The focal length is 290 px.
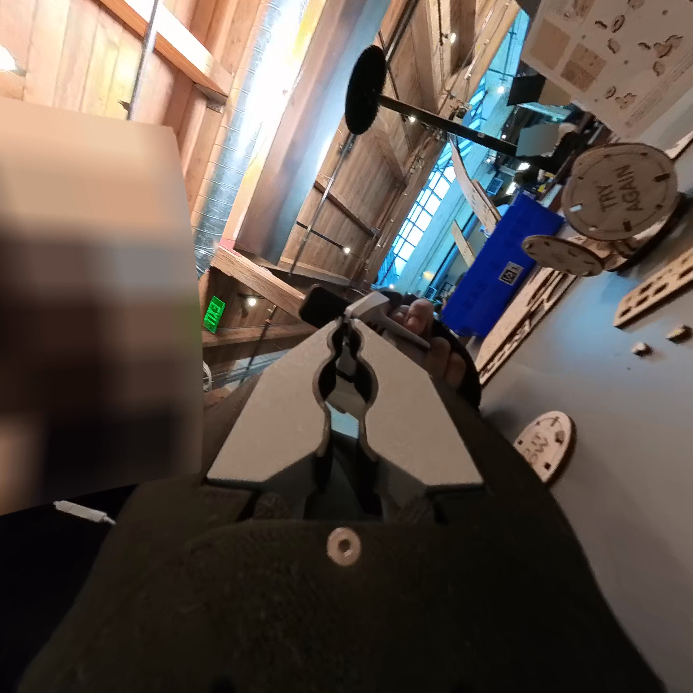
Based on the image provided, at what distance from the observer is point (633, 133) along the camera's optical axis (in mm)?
323

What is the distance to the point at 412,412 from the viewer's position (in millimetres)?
82

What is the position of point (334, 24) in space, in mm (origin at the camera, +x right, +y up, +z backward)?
(-100, 2594, -2344)

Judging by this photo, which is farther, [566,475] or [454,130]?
[454,130]

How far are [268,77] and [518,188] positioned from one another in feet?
13.142

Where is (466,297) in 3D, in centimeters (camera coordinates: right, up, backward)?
(25.0, 10.2, -60.4)

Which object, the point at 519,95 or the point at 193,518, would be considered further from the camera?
the point at 519,95

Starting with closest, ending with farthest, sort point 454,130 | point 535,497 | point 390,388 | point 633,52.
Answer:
point 535,497
point 390,388
point 633,52
point 454,130

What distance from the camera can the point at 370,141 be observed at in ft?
15.384

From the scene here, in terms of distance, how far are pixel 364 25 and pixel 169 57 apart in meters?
1.549

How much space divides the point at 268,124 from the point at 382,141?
319.9 centimetres

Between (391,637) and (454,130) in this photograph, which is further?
(454,130)

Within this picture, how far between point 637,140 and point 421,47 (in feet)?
19.002

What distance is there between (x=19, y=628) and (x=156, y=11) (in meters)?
2.487

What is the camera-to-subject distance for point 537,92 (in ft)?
7.337

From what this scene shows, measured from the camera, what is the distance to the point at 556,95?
2188 millimetres

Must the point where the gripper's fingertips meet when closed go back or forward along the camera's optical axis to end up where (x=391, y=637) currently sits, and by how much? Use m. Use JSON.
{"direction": "back", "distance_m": 0.112}

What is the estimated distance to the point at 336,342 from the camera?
0.394 feet

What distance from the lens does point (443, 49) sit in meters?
4.892

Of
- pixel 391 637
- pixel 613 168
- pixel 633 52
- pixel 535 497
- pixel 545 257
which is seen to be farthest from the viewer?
pixel 633 52

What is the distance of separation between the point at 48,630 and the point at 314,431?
25.5 cm

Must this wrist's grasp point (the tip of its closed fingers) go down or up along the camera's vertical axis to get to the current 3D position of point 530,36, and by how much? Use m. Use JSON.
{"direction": "up", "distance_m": 0.340}

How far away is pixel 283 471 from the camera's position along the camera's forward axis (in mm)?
66

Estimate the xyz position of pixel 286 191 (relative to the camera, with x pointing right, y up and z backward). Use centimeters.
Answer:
(-55.7, 144.0, -269.4)

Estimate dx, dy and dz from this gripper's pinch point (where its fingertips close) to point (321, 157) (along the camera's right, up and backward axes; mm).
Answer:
(-235, 1759, -2576)

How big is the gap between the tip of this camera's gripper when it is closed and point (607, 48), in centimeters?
40.8

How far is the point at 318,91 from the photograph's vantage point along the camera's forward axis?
2489mm
